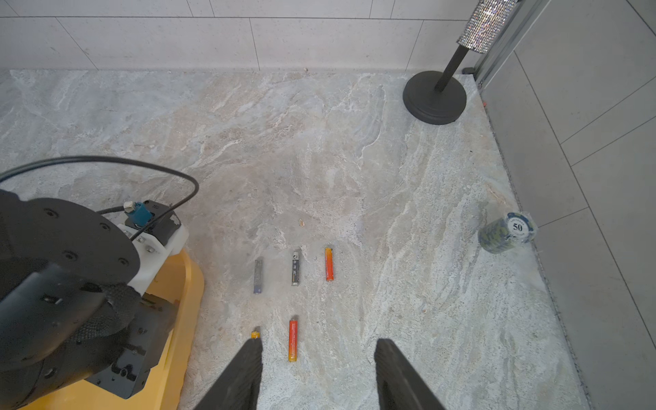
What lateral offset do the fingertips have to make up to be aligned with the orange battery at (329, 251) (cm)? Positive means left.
-1.3

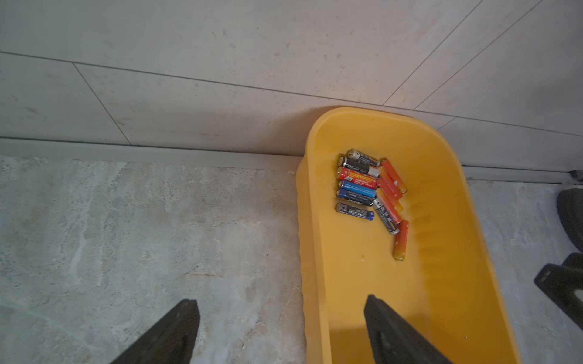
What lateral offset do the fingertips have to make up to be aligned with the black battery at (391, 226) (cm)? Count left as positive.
-11.7

